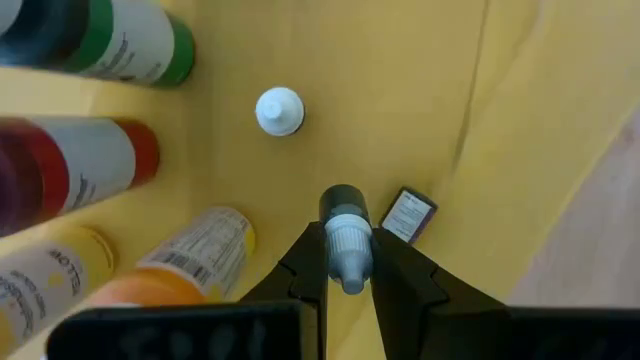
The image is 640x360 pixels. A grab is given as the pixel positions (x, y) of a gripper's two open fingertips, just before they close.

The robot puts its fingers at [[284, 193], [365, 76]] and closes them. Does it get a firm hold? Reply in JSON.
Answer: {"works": false, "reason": "slips"}

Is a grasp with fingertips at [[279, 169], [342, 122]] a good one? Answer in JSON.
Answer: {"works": false, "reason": "slips"}

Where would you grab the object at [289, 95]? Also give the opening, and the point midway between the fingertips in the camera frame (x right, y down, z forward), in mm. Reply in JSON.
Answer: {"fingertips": [[284, 159], [290, 62]], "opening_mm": 39, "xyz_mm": [-15, -29, 134]}

